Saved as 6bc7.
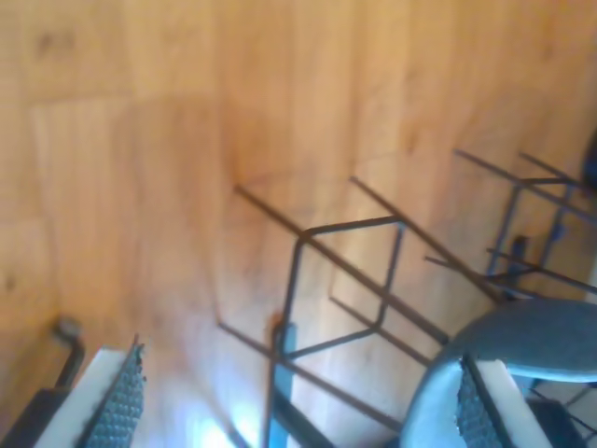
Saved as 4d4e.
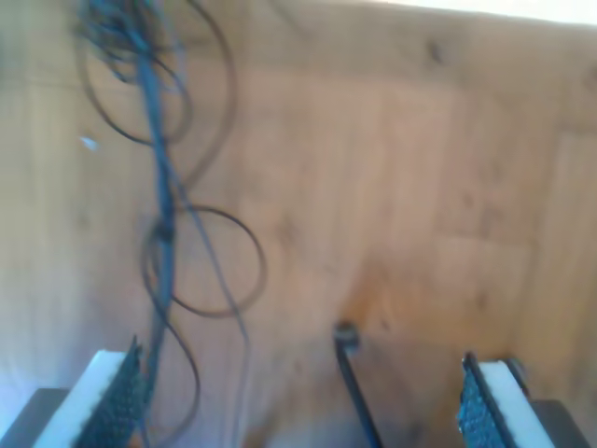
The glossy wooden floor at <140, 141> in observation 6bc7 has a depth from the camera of 22.0 inches.
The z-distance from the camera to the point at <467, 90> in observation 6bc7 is 33.1 inches.
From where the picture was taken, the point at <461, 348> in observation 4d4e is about 14.8 inches away.
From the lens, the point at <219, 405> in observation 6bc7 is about 31.3 inches away.
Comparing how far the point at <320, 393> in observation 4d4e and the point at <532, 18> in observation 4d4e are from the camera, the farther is the point at <320, 393> in observation 4d4e.
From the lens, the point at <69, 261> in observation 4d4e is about 14.0 inches away.
